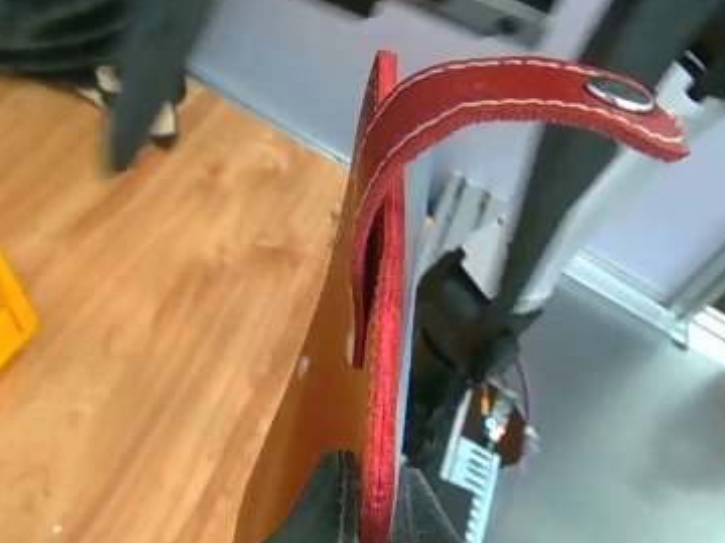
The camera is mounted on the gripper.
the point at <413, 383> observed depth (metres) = 0.699
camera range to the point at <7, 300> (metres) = 0.569
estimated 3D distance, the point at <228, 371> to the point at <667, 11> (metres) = 0.532
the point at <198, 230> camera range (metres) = 0.750
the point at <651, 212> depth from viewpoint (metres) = 0.912
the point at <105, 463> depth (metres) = 0.572
